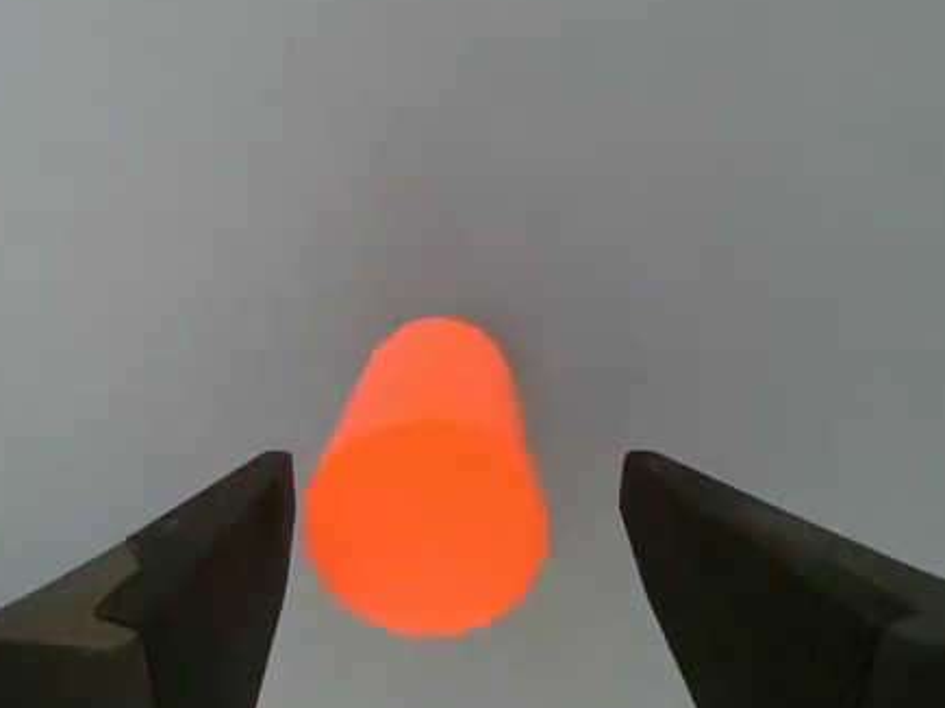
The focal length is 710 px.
Input: What's the distance from the claw tips to the orange-red round block near (x=429, y=500) (millimetres)? A rough figure will do. Answer in a sentence.
Output: Distance from the claw tips to the orange-red round block near (x=429, y=500) is estimated at 30 millimetres.
